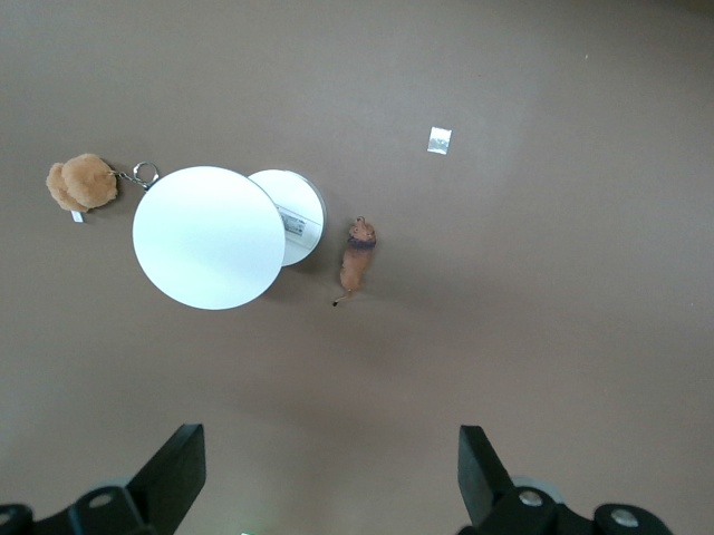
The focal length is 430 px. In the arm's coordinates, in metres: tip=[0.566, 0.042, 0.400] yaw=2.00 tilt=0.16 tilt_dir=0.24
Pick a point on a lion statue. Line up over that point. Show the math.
Lion statue: at (357, 254)
Spot straight below the gripper: (360, 251)
Gap right in the image ≈ -0.004 m
Gap up in the image ≈ -0.004 m
Image right, in the arm's axes = (cos(yaw), sin(yaw)) = (cos(2.00), sin(2.00)) = (-0.416, 0.909)
Image up, in the arm's axes = (-sin(yaw), cos(yaw)) = (-0.909, -0.416)
Move = gap right × image right + gap up × image up = -0.004 × (-0.416, 0.909) + (-0.004) × (-0.909, -0.416) = (0.005, -0.002) m
Target = tip + move = (0.566, 0.042) + (0.005, -0.002) = (0.571, 0.040) m
Distance to move = √(0.005² + (-0.002)²) = 0.005 m
Lined up before moving (within 0.02 m)? 0.005 < 0.02, so yes
